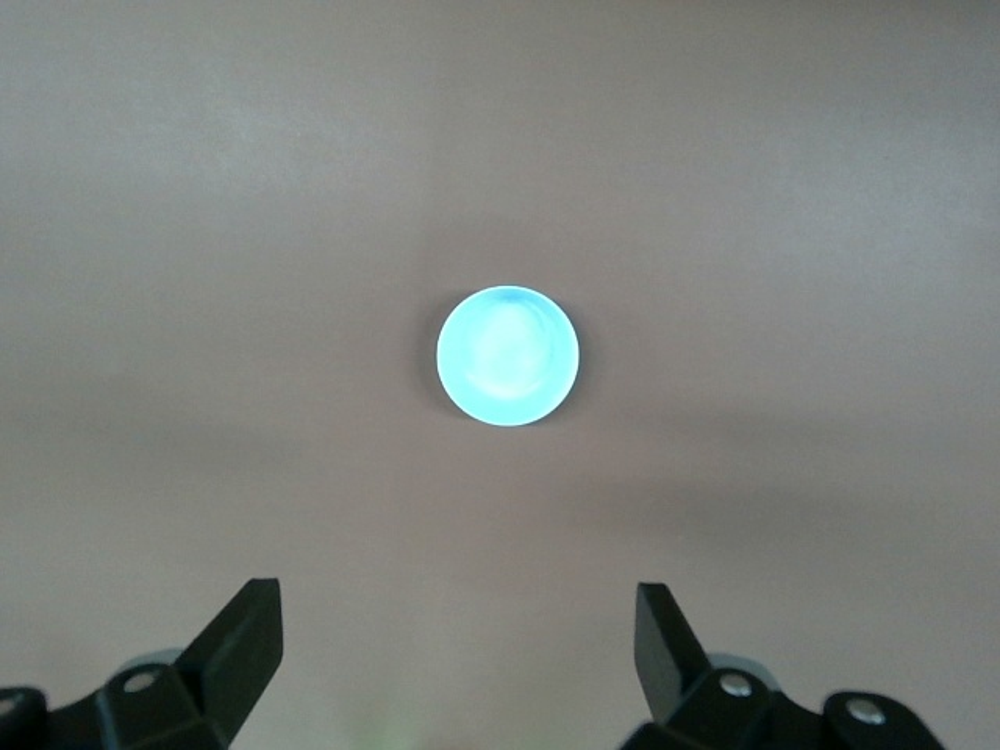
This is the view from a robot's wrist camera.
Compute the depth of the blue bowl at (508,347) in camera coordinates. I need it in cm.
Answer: 54.1 cm
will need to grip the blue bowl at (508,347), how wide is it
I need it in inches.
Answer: 4.8 in
